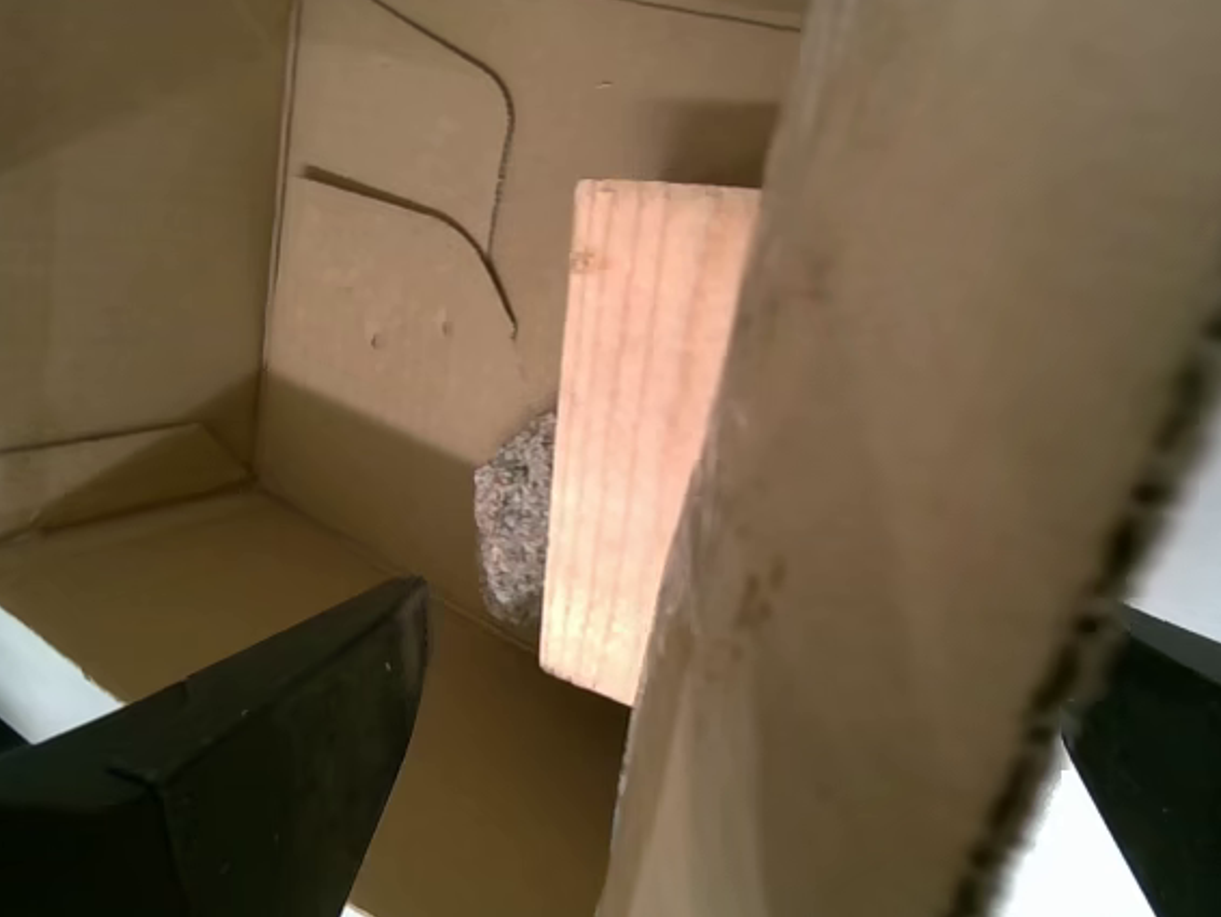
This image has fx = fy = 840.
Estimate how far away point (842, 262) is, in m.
0.07
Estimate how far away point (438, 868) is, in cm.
18.9
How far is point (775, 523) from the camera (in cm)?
7.2
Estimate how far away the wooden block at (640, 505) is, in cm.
19.9
